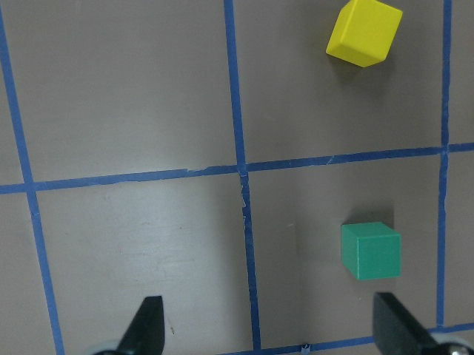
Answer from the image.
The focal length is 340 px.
the green block at pixel (369,251) width, estimated (cm) = 6.7
straight-line distance the green block at pixel (369,251) to the yellow block at pixel (365,32) (cm) = 22.3
